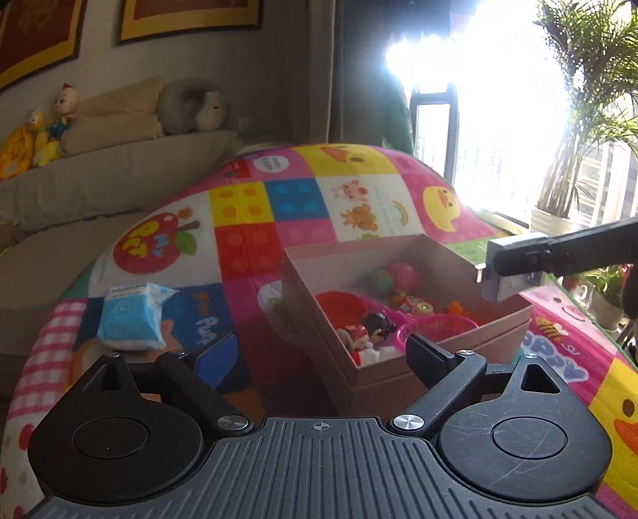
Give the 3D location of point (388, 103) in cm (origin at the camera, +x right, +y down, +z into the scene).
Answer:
(36.8, -86.4, 141.2)

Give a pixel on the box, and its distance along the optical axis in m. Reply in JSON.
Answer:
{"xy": [357, 372], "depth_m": 0.174}

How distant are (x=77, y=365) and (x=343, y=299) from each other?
0.314m

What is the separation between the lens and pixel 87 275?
0.341 m

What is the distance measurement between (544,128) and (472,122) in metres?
0.879

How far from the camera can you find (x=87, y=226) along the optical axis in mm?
845

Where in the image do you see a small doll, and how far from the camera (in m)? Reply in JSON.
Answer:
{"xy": [371, 329], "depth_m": 0.280}

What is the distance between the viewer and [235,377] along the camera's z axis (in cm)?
24.9

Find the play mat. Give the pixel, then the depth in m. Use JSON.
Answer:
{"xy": [247, 223], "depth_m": 0.464}

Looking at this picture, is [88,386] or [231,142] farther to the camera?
[231,142]

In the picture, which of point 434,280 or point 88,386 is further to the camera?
point 434,280

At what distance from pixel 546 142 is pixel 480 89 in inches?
33.51

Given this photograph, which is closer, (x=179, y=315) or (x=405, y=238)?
(x=179, y=315)

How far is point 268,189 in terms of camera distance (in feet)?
1.703

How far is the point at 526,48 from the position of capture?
1.371 meters

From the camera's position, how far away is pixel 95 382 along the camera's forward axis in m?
0.069

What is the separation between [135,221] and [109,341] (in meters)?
0.831

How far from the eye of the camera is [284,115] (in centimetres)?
121.6

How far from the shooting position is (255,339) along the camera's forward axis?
0.986 feet

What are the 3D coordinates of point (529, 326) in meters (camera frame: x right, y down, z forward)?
(0.267, 0.080, 0.306)

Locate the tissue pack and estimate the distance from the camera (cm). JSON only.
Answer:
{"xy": [131, 315], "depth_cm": 25.3}
